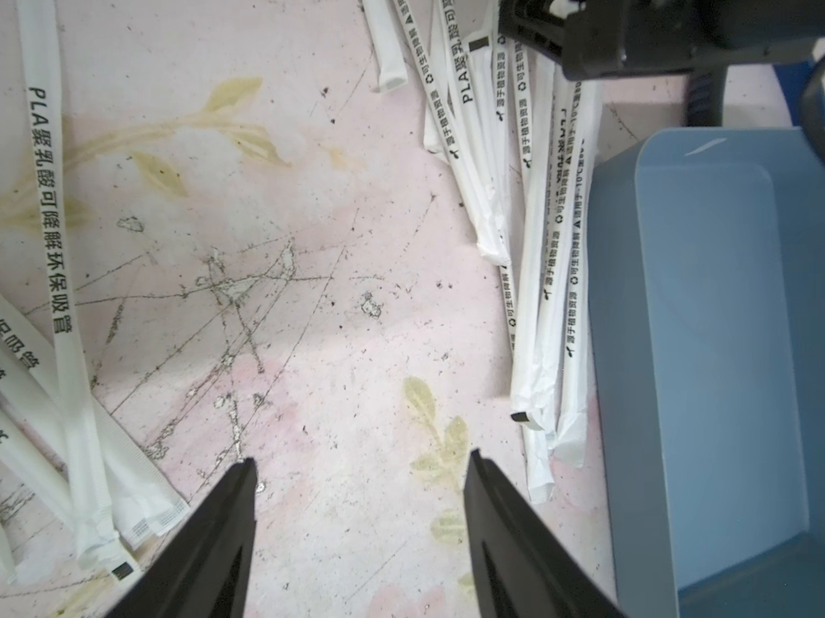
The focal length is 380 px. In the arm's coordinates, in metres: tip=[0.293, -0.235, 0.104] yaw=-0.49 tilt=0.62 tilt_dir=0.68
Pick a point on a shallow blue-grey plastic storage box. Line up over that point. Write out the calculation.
Shallow blue-grey plastic storage box: at (741, 364)
Where the gripper would land: (313, 401)
Gap right in the image ~ 0.278 m
Gap up in the image ~ 0.006 m
Image right, in the arm's axes = (cos(yaw), sin(yaw)) = (cos(-0.49), sin(-0.49)) = (0.882, -0.471)
Image up, in the arm's axes = (-sin(yaw), cos(yaw)) = (0.471, 0.882)
Move = gap right * image right + gap up * image up = 0.278 * (0.882, -0.471) + 0.006 * (0.471, 0.882) = (0.248, -0.126) m
Target = tip + move = (0.293, -0.235) + (0.248, -0.126) = (0.541, -0.361) m
Distance to move = sqrt(0.248**2 + (-0.126)**2) = 0.278 m
Lined up already (within 0.02 m)? 0.278 >= 0.02, so no
